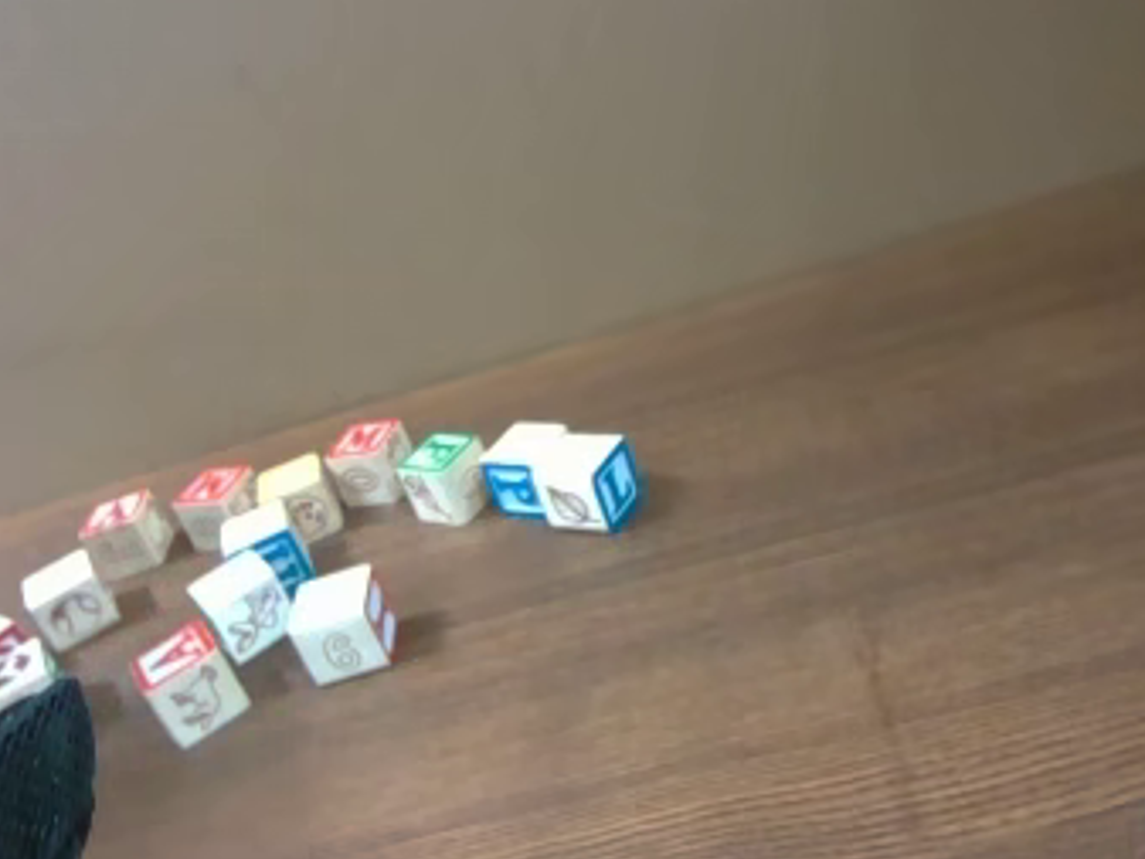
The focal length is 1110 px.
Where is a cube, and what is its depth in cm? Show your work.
Pixel: (344, 616)
Opposite edges: (292, 642), (389, 610)
Size in the image = √((389 − 292)² + (642 − 610)²) = 102 px
Real size ≈ 3.7 cm
Depth = focal length × real size / size in the image = 1110 × 3.7 / 102 = 40.3 cm
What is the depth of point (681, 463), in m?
0.49
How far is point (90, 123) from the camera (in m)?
0.57
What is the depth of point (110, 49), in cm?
55.6
